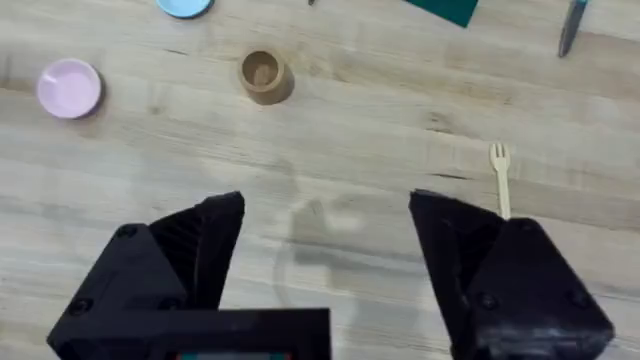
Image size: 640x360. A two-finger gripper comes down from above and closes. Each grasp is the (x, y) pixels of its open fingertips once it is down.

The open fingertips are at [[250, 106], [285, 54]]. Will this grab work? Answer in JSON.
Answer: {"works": true}

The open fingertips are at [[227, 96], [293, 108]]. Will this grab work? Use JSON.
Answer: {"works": false, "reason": "slips"}

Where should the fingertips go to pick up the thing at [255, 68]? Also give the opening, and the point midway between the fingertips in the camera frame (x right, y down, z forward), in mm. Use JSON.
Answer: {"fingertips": [[235, 87], [295, 69]], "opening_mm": 80, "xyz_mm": [-75, -122, 466]}

